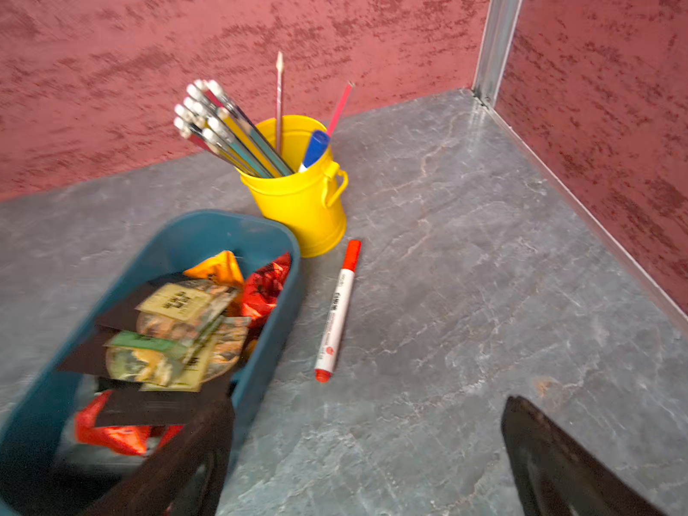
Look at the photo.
In the depth comparison of the box seen at (207,221) and the tea bags seen at (180,321), the closer one is the tea bags.
Point (129,118) sits deeper in the scene than point (194,428), by 15 inches.
Of point (425,442) and point (148,216), the more distant from the viewpoint is point (148,216).
Point (501,34) is at a depth of 18 inches.
Of point (643,115) and point (284,297), the more remote from the camera is point (643,115).
A straight line from point (643,115) to the tea bags seen at (180,321) would be 20 inches long.
